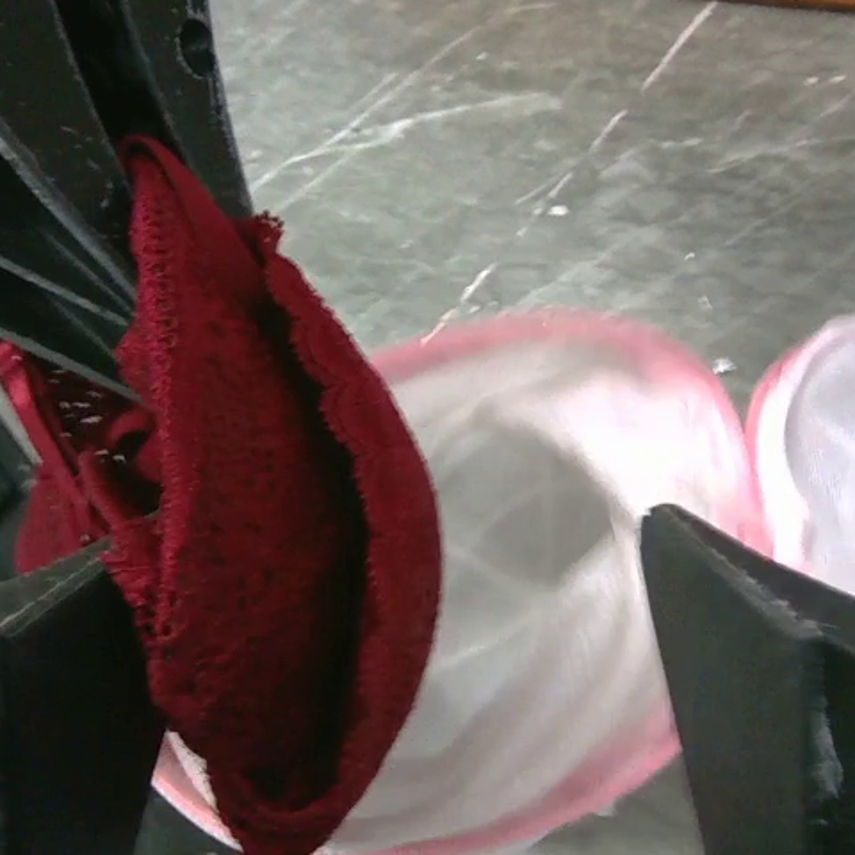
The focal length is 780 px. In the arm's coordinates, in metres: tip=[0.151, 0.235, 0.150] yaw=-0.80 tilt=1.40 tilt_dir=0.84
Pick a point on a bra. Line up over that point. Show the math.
Bra: at (259, 537)
Where the gripper would land: (426, 521)
Error right in the image ≈ -0.005 m
Error up in the image ≈ -0.017 m
Image right, in the arm's axes = (cos(yaw), sin(yaw)) = (cos(-0.80), sin(-0.80)) = (0.697, -0.717)
Image up, in the arm's axes = (-sin(yaw), cos(yaw)) = (0.717, 0.697)
Move = error right * image right + error up * image up = -0.005 * (0.697, -0.717) + (-0.017) * (0.717, 0.697) = (-0.016, -0.008) m
Target = tip + move = (0.151, 0.235) + (-0.016, -0.008) = (0.135, 0.227) m
Length of the move = sqrt((-0.016)^2 + (-0.008)^2) = 0.018 m
Lined up already (within 0.02 m)? 0.018 < 0.02, so yes
